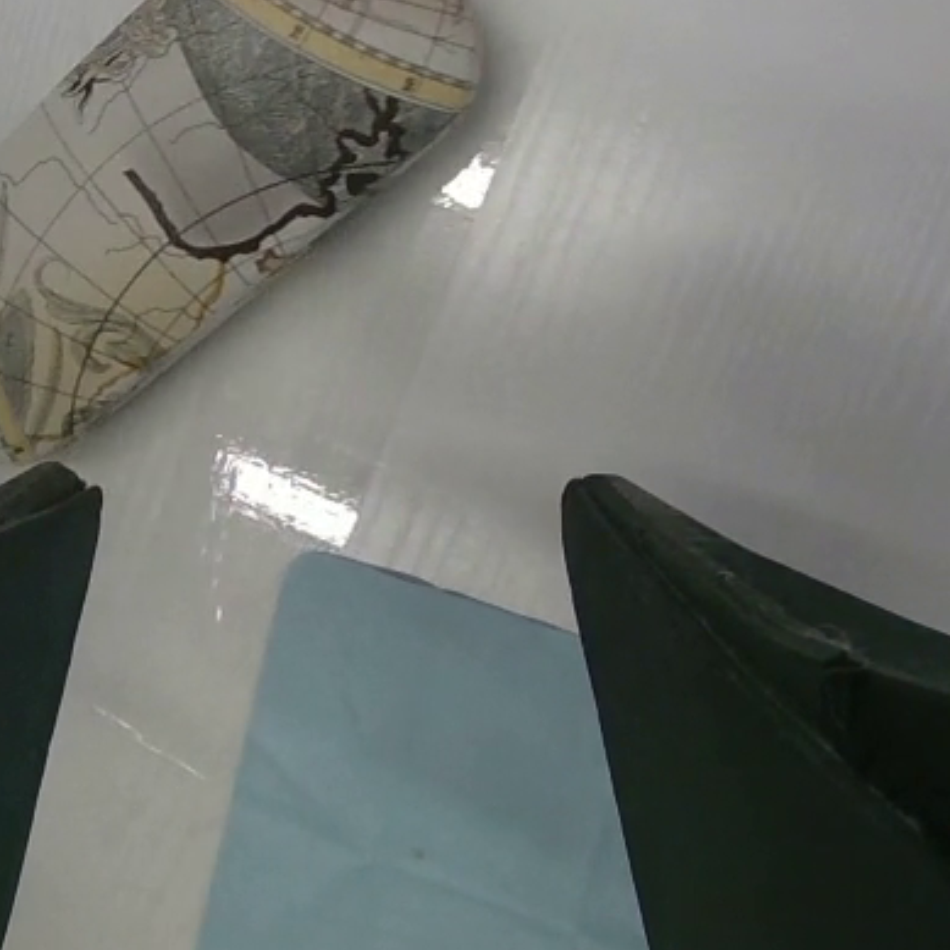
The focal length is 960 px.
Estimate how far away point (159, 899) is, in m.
0.255
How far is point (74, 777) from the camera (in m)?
0.260
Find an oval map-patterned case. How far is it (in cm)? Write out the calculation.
Pixel: (301, 59)
Endpoints: (80, 63), (264, 282)
Size in the image = sqrt((264 - 80)^2 + (282 - 63)^2) = 286 px
True size: about 6.0 cm
Distance from the camera = focal length * true size / size in the image = 960 * 6.0 / 286 = 20.1 cm
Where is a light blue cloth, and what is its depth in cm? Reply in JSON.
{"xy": [426, 816], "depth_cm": 23.0}
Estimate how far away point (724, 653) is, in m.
0.087
